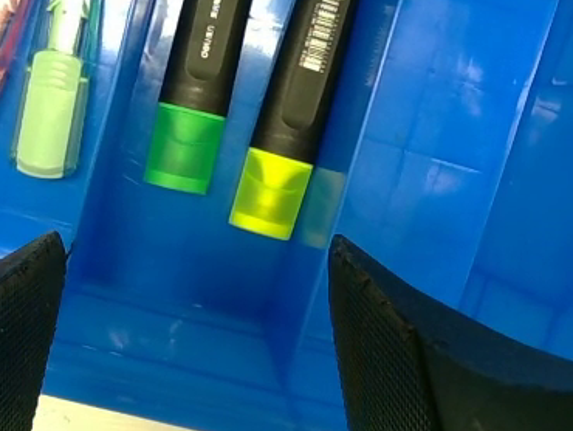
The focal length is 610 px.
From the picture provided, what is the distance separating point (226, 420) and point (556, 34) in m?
0.199

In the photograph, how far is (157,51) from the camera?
238 mm

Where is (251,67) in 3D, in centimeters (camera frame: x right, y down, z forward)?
(-1.4, -6.0, 24.5)

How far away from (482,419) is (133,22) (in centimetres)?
17.4

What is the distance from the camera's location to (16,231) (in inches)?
9.57

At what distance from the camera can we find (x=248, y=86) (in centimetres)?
24.7

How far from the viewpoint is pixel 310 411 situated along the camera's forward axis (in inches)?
8.16

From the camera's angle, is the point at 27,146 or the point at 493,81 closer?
the point at 27,146

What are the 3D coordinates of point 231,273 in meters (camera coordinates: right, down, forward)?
(-0.024, 0.025, 0.261)

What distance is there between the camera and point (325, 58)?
235mm

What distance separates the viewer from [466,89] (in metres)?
0.261

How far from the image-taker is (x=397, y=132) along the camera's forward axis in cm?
26.1

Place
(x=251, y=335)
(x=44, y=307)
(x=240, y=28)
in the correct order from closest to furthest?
1. (x=44, y=307)
2. (x=240, y=28)
3. (x=251, y=335)

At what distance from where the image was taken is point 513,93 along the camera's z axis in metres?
0.264

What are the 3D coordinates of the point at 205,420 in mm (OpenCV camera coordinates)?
(-25, 63, 189)

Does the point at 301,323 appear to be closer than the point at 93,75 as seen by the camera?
Yes

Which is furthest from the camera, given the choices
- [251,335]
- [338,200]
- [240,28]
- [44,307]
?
[251,335]

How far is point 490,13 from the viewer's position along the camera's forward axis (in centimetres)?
25.6

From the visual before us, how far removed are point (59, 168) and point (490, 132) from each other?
180mm

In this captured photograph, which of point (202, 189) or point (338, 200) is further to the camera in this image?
point (202, 189)

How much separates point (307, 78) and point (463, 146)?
0.254ft

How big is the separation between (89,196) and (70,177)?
4.6 centimetres

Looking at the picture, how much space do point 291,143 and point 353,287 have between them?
122mm
